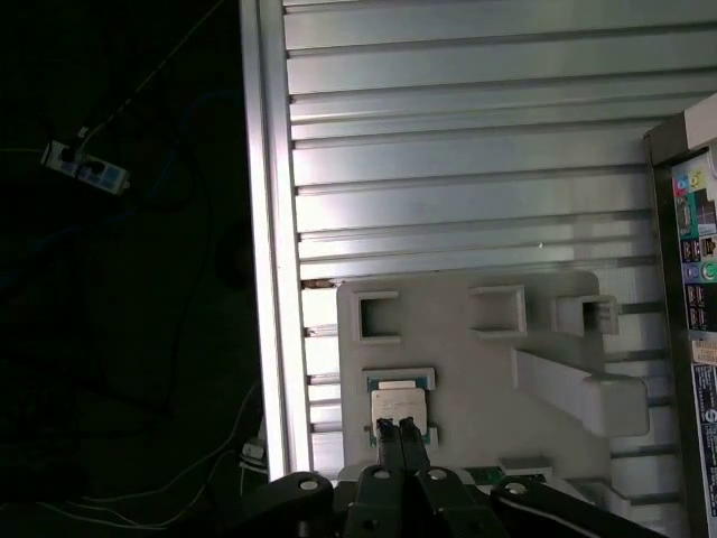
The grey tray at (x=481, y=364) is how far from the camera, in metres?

0.361 metres

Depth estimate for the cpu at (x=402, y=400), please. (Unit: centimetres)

34.7 centimetres

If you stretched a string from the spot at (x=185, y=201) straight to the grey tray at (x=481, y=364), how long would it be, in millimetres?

1044 millimetres

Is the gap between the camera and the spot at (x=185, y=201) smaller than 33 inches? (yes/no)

no

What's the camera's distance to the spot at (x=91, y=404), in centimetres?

118.1 centimetres

